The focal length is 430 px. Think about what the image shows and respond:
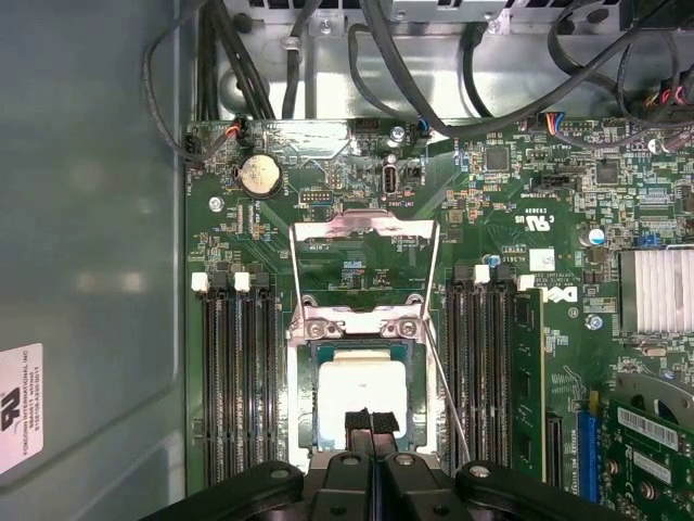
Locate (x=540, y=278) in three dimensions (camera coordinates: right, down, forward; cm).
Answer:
(10.1, 0.7, 22.4)

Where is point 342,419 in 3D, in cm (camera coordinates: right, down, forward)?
(-0.2, 7.5, 20.9)

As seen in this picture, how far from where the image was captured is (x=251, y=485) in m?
0.100

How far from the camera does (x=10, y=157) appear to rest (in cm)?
10.6

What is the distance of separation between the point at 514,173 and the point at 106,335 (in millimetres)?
203

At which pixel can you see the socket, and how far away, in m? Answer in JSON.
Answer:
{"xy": [352, 323], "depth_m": 0.217}

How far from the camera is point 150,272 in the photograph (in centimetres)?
19.0

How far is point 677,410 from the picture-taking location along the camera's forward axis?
0.163m

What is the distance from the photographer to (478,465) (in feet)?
0.359

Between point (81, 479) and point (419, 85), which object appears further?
point (419, 85)

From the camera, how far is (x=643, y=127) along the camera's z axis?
222 millimetres

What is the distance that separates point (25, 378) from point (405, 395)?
0.156m

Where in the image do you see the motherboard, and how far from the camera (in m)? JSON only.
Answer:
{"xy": [521, 185], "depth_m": 0.225}

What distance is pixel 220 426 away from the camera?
0.220m

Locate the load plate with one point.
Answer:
(363, 225)

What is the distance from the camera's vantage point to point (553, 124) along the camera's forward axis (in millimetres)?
206

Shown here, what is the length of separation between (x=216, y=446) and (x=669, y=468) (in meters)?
0.200

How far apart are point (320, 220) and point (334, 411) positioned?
9.6 centimetres

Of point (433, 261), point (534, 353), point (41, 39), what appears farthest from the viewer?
point (433, 261)

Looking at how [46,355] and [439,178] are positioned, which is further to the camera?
[439,178]

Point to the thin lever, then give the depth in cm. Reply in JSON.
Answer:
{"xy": [448, 396], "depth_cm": 21.8}
